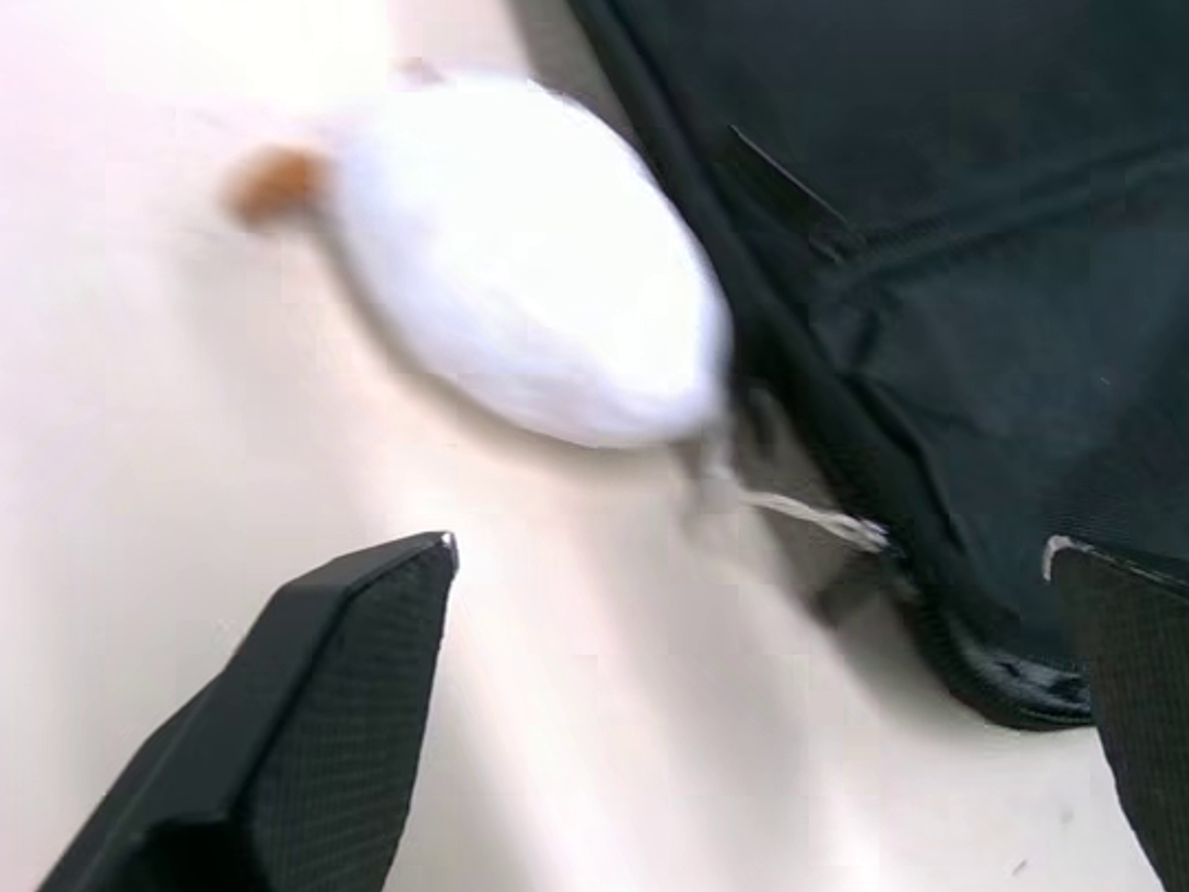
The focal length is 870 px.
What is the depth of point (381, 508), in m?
0.152
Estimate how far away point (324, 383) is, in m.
0.162
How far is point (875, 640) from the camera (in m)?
0.156
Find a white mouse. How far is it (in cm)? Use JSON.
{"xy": [524, 255], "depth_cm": 16.5}
